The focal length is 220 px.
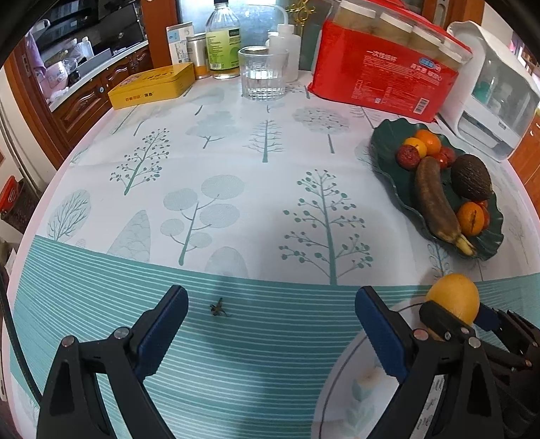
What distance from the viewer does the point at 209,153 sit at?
24.7 cm

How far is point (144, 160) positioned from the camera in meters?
0.244

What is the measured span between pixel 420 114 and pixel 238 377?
508 millimetres

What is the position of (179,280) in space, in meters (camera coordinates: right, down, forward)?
(-0.075, 0.050, 0.163)

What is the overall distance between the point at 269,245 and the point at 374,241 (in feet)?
0.325

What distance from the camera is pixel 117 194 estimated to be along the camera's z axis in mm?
212

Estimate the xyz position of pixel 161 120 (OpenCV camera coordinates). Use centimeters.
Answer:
(-17.6, -16.4, 29.7)

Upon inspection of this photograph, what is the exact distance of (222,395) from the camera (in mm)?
115

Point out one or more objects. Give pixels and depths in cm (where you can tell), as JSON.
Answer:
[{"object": "bottle", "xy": [223, 34]}, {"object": "glass", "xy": [263, 74]}, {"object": "white appliance", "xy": [496, 91]}, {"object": "yellow tin", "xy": [152, 85], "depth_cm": 31.7}]

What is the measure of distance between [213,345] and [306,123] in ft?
0.946

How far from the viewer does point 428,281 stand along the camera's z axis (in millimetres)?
164

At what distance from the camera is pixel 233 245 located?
182 mm

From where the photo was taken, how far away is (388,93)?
300mm

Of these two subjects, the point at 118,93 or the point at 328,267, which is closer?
the point at 328,267

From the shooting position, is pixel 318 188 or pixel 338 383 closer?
pixel 338 383

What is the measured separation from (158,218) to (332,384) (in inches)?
8.37

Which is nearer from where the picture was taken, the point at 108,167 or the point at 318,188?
the point at 318,188

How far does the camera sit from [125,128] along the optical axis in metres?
0.294
